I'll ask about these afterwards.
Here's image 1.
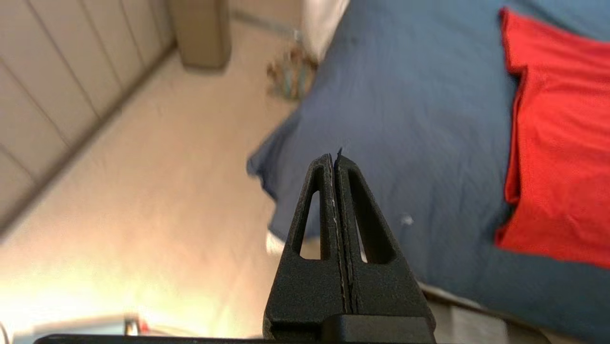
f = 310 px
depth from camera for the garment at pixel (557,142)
343 mm
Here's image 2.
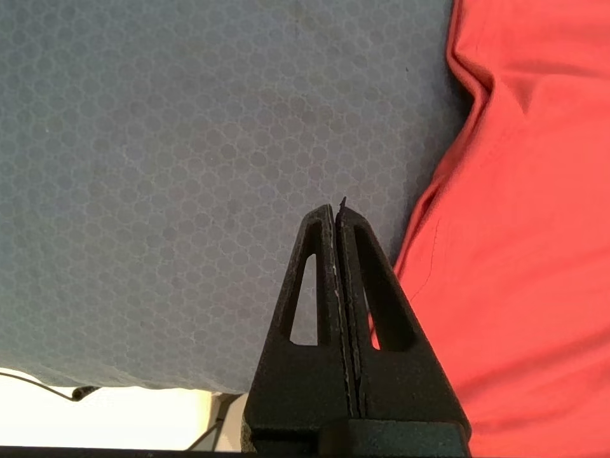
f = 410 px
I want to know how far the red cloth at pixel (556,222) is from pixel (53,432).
886 mm
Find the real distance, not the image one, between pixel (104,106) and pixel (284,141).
80 mm
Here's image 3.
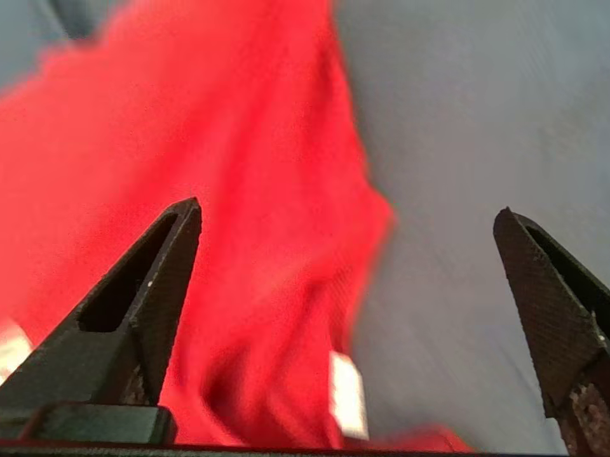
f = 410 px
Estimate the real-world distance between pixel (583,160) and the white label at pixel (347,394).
184 mm
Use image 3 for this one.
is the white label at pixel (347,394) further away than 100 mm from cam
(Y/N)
Y
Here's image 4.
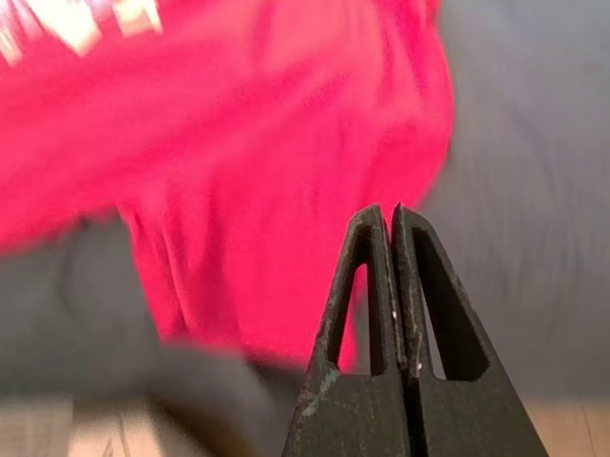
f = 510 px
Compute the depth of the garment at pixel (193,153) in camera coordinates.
239 mm
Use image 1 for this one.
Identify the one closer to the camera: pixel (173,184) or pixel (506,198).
pixel (506,198)
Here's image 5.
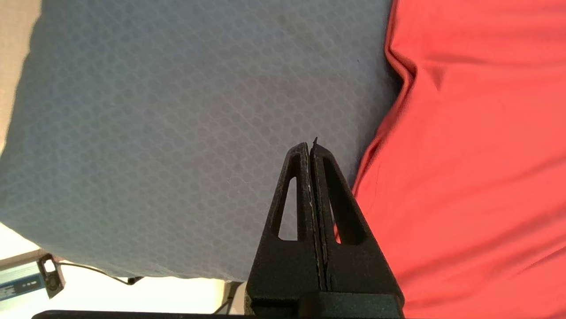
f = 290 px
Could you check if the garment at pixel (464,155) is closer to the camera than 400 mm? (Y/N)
Y
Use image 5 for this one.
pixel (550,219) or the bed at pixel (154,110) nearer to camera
the bed at pixel (154,110)
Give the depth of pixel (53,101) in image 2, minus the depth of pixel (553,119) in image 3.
-43 mm
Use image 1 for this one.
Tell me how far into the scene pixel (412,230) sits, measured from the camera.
368 mm
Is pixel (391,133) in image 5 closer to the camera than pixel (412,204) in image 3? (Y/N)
Y
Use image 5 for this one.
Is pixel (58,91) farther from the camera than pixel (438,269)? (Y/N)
N
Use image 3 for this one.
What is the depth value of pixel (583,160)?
219 mm
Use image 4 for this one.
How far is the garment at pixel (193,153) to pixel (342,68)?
79 mm
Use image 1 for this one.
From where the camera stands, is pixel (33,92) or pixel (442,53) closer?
pixel (442,53)
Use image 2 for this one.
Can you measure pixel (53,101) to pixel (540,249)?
266 mm
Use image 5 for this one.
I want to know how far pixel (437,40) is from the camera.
202 mm
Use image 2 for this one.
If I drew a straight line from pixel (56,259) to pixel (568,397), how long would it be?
305 mm
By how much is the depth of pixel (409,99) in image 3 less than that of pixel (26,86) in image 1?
459 mm
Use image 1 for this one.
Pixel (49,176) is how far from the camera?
813 mm
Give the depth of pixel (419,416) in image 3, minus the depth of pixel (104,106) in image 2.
50 mm
